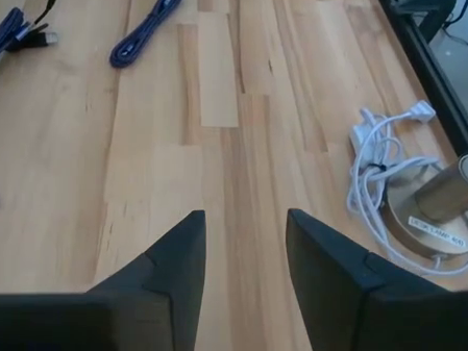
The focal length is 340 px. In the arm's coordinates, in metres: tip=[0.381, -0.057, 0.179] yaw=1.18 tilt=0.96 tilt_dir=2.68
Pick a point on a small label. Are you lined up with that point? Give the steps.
Small label: at (418, 224)
Where the gripper would land, going straight down: (206, 322)
Offset right in the picture ≈ 0.194 m
Offset up in the picture ≈ 0.084 m
Picture right, in the arm's axes = (cos(yaw), sin(yaw)) = (cos(1.18), sin(1.18)) = (0.381, 0.925)
Picture up, in the arm's axes = (-sin(yaw), cos(yaw)) = (-0.925, 0.381)
Move = offset right × picture right + offset up × picture up = 0.194 × (0.381, 0.925) + 0.084 × (-0.925, 0.381) = (-0.004, 0.211) m
New position = tip + move = (0.381, -0.057) + (-0.004, 0.211) = (0.377, 0.154) m
Distance to move = √((-0.004)² + 0.211²) = 0.211 m
Lined up (within 0.02 m)? 0.211 ≥ 0.02, so no
